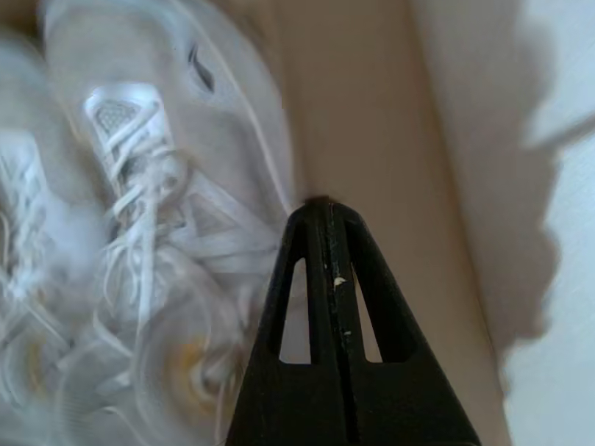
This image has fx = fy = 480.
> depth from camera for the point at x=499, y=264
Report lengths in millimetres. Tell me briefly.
The scene depth at the point at x=499, y=264 is 223 mm.
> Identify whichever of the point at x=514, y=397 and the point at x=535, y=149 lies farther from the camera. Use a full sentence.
Seen from the camera, of the point at x=514, y=397 and the point at x=535, y=149 the further one is the point at x=514, y=397.
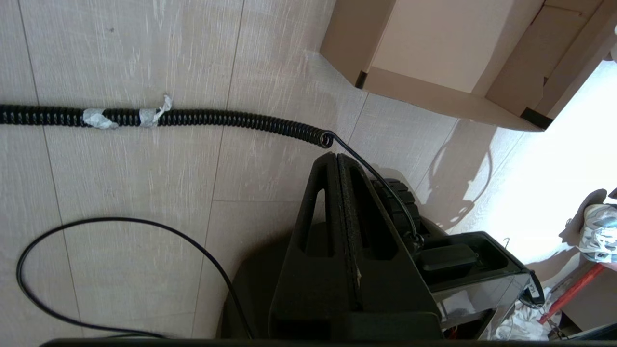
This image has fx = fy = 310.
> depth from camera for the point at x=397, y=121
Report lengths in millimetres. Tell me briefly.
The scene depth at the point at x=397, y=121 is 509 mm.
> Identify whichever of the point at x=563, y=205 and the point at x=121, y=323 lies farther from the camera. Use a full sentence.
Seen from the camera, of the point at x=563, y=205 and the point at x=121, y=323 the further one is the point at x=563, y=205.
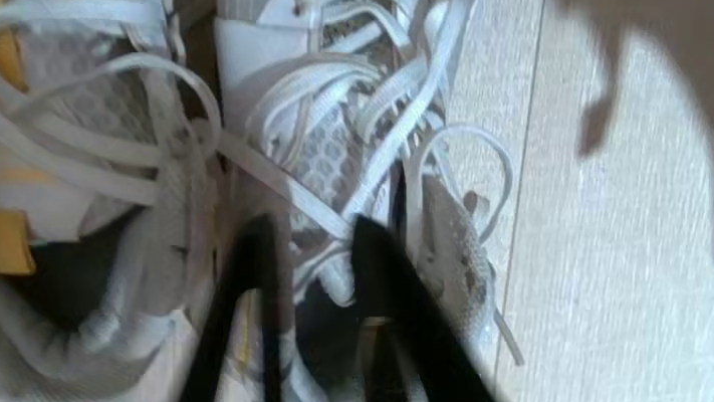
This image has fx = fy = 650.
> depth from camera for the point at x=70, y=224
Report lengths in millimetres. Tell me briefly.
The scene depth at the point at x=70, y=224 is 169 mm.
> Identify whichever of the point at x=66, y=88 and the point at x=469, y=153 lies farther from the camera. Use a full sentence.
Seen from the camera, of the point at x=66, y=88 and the point at x=469, y=153 the further one is the point at x=469, y=153.
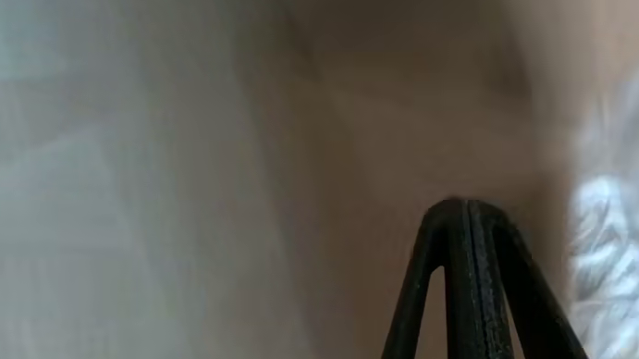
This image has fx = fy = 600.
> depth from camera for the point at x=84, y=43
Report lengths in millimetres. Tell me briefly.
The scene depth at the point at x=84, y=43 is 178 mm.
